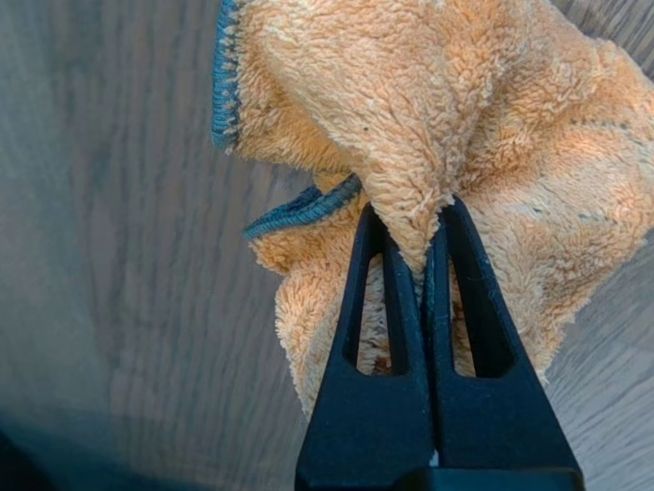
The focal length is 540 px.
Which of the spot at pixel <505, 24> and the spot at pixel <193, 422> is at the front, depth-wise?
spot at pixel <505, 24>
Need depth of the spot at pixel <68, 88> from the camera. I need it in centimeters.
20.6
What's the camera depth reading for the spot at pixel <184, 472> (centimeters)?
44.3
